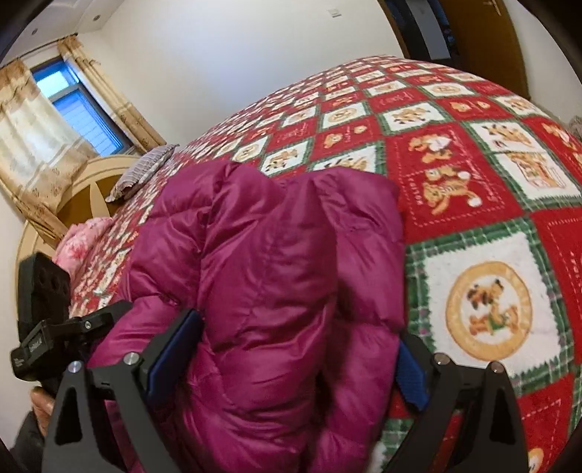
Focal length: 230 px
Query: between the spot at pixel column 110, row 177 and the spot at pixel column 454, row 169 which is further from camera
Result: The spot at pixel column 110, row 177
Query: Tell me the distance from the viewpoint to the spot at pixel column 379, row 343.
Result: 8.1 centimetres
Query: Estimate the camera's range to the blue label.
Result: Can't see any blue label
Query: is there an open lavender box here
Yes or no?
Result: No
